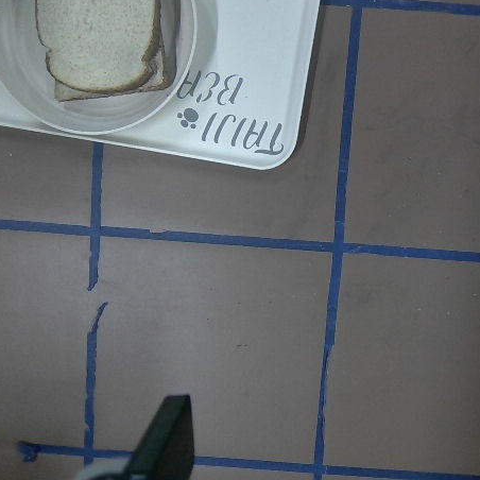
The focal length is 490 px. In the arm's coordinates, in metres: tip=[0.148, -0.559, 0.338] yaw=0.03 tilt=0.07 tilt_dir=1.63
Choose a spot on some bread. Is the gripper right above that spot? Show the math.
Bread: pixel (99, 23)
Spot straight below the gripper: (316, 266)
Gap right in the picture ≈ -0.186 m
Gap up in the picture ≈ 0.228 m
Picture right, in the arm's axes = (cos(yaw), sin(yaw)) = (cos(0.03), sin(0.03)) = (1.000, 0.030)
Picture up, in the arm's axes = (-sin(yaw), cos(yaw)) = (-0.030, 1.000)
Move = gap right × picture right + gap up × picture up = -0.186 × (1.000, 0.030) + 0.228 × (-0.030, 1.000) = (-0.193, 0.222) m
Goal = tip + move = (0.148, -0.559) + (-0.193, 0.222) = (-0.045, -0.337) m
Length of the move = √((-0.193)² + 0.222²) = 0.294 m
Lined up (within 0.02 m)? 0.294 ≥ 0.02, so no
